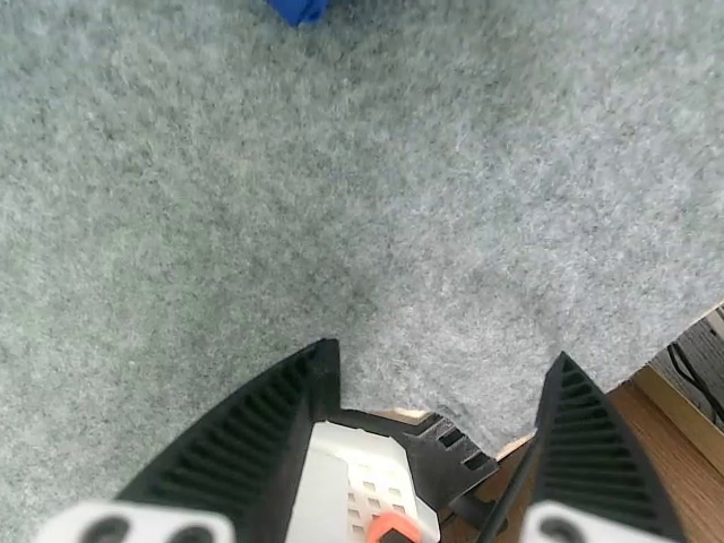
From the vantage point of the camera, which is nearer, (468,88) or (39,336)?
(468,88)

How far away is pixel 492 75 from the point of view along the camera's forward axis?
0.171 metres

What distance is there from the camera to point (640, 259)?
0.191 metres

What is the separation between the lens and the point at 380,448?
0.692ft

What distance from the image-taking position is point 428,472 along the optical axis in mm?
223

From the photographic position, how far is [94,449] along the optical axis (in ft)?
0.726

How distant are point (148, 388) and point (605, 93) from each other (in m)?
0.205

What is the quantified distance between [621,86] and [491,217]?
0.197 ft

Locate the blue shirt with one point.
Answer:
[296, 10]

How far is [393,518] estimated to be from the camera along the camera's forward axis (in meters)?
0.212

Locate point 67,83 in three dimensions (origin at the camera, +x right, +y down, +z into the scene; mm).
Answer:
(-103, -64, 172)

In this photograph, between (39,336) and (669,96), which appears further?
(39,336)

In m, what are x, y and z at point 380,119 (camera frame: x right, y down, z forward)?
(0.003, -0.052, 0.175)

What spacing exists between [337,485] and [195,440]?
0.440 feet

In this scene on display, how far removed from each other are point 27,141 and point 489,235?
6.59 inches

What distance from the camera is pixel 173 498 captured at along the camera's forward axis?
3.11 inches

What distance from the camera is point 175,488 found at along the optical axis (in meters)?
0.080
